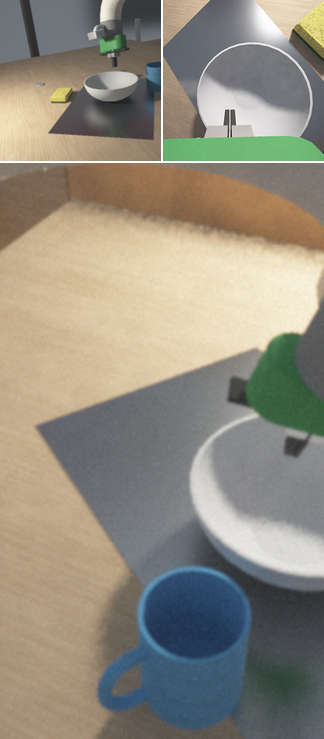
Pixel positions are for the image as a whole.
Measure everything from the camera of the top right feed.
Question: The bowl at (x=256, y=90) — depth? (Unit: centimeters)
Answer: roughly 20.3cm

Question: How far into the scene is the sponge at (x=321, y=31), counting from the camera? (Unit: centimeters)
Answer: roughly 17.1cm

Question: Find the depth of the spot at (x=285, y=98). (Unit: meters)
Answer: roughly 0.180m

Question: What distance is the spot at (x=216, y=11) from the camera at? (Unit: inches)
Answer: roughly 8.5in

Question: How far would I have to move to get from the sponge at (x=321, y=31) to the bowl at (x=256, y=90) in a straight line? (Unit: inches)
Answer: roughly 6.2in

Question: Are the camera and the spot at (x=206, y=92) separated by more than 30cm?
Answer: no

